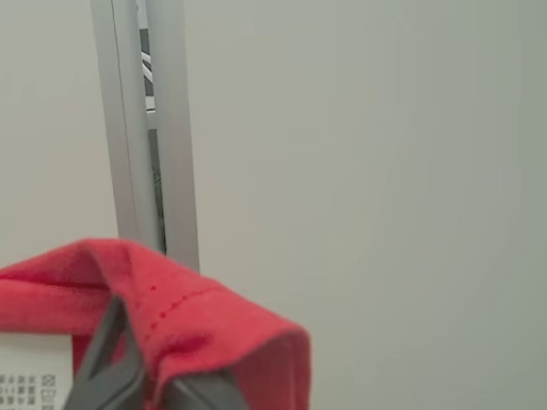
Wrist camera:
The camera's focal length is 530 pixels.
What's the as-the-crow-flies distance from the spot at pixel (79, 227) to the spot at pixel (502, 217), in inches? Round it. roughly 14 in
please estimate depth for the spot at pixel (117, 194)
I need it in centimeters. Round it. roughly 46 cm
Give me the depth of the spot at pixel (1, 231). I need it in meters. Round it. roughly 0.48 m
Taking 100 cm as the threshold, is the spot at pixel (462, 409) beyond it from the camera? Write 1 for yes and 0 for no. 0
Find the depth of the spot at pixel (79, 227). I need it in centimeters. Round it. roughly 47 cm
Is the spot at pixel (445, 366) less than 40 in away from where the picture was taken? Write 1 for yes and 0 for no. 1
